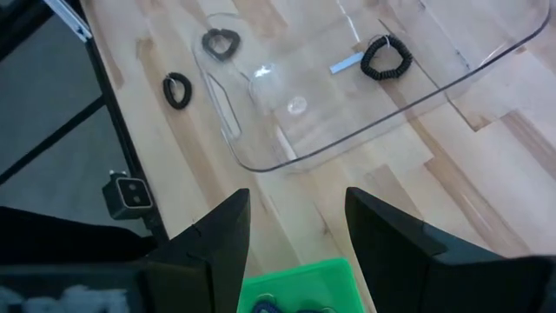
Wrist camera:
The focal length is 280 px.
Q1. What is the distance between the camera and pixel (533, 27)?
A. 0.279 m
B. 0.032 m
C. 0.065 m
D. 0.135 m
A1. A

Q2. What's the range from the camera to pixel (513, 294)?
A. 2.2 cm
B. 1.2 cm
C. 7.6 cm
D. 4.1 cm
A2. D

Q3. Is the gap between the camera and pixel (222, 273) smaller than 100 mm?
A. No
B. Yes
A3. B

